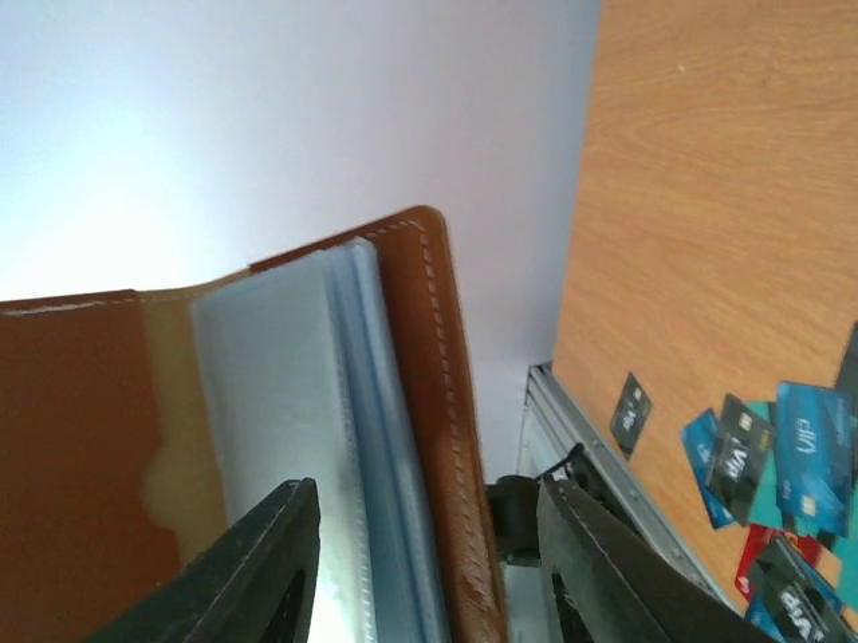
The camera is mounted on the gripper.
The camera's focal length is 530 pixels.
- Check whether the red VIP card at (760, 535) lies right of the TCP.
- Yes
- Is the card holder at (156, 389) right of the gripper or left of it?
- The card holder at (156, 389)? left.
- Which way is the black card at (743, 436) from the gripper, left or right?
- The black card at (743, 436)? right.
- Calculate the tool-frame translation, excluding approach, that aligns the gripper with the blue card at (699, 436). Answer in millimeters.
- Aligning the claw with the blue card at (699, 436) in the gripper frame takes 227 millimeters right and 209 millimeters down.
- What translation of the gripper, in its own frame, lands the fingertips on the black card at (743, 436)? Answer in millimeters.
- Move the gripper 233 millimeters right, 176 millimeters down and 241 millimeters forward.
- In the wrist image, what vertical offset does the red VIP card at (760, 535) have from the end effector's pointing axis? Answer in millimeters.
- Should be 228 millimeters down.
